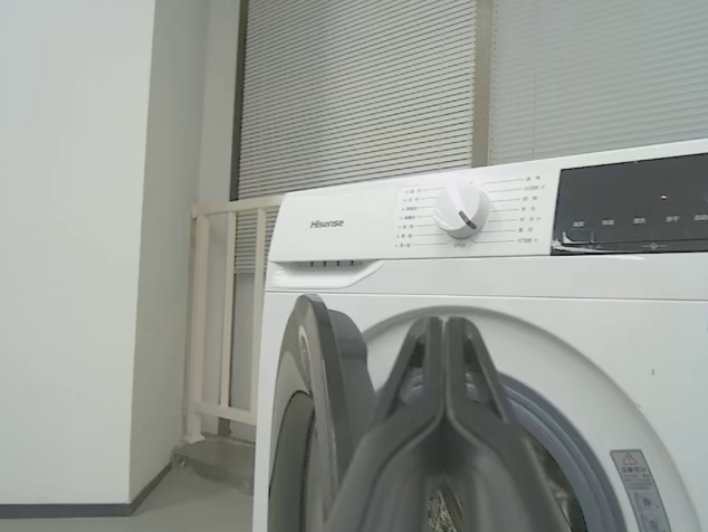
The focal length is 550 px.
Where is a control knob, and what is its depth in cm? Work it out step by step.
Location: (460, 210)
Edges: (445, 232), (481, 189)
Size in the image = sqrt((481 - 445)^2 + (232 - 189)^2) = 56 px
Real size: about 5.4 cm
Distance from the camera = focal length * real size / size in the image = 550 * 5.4 / 56 = 53.0 cm
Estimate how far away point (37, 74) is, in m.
1.568
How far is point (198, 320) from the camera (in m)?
1.915
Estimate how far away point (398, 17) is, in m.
1.577
